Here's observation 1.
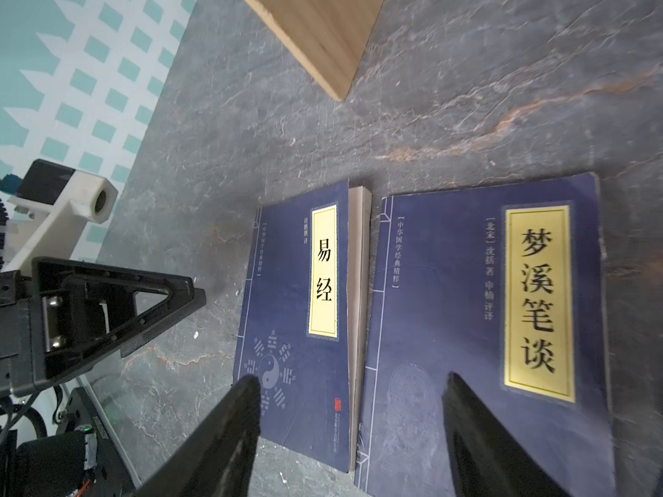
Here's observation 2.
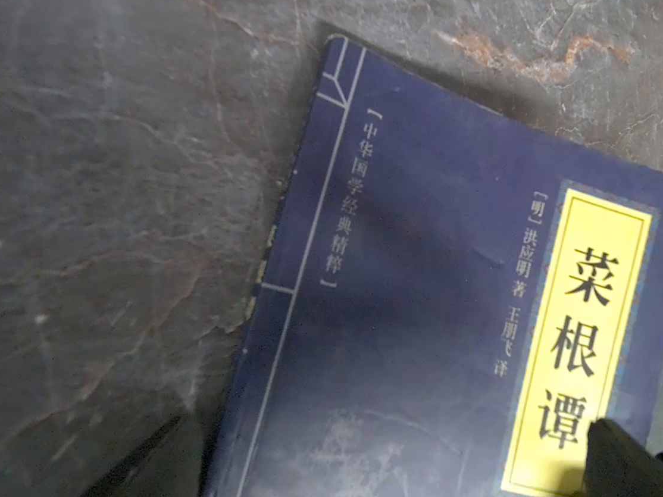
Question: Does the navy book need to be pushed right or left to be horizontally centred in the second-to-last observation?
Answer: left

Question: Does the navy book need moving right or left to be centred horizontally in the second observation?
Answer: left

